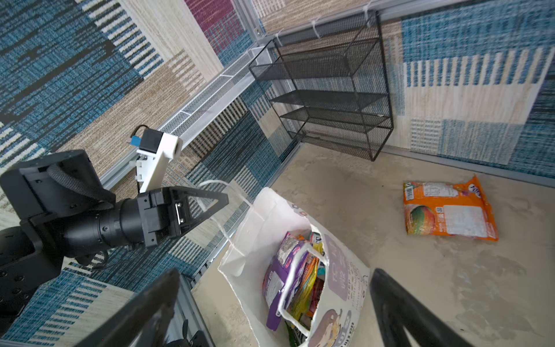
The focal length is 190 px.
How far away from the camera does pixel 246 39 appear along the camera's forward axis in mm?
659

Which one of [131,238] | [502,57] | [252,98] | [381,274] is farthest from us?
[252,98]

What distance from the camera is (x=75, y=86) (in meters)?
0.433

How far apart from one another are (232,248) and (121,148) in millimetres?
414

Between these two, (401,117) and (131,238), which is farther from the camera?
(401,117)

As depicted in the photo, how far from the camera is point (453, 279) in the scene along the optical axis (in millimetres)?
378

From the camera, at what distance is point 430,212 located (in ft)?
1.426

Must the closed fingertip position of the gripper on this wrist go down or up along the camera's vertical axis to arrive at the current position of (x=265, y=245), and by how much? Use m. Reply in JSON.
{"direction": "down", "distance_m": 0.093}

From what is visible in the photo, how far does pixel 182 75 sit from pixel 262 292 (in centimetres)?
56.7

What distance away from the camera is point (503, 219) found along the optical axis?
0.398 metres

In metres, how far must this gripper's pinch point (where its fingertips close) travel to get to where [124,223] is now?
0.240

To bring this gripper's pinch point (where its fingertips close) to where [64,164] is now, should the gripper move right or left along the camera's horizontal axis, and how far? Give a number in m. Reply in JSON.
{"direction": "left", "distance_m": 0.229}

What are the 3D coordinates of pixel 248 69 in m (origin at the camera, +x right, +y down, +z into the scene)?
(-0.076, -0.281, 0.577)

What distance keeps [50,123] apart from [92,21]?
0.228 metres

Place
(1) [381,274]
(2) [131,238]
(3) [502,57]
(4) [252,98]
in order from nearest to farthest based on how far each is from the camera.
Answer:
(1) [381,274] → (2) [131,238] → (3) [502,57] → (4) [252,98]

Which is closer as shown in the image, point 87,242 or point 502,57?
point 87,242

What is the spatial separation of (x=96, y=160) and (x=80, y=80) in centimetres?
17.4

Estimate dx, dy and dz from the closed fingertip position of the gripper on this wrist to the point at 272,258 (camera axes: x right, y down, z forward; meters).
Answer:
(-0.003, 0.118, 0.308)

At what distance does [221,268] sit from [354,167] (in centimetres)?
50.3

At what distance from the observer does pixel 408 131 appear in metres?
0.568

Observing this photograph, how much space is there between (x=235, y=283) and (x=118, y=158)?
44.7 centimetres

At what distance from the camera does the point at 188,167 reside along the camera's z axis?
641mm

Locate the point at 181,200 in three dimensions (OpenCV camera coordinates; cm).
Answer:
(-12.7, 3.8, 26.9)

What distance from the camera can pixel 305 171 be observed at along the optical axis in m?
0.740

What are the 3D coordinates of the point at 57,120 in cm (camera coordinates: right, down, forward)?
(-47.8, -10.5, 42.9)

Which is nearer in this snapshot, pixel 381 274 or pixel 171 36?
pixel 381 274

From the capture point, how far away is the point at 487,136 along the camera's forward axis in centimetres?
44.6
